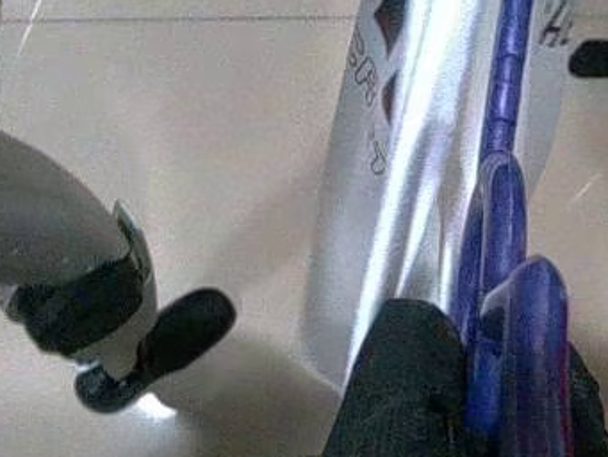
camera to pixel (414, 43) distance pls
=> 13.2 cm
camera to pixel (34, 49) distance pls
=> 95.8 cm
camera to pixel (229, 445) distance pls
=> 78.6 cm
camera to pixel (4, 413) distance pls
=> 81.7 cm
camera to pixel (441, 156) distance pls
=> 12.5 cm
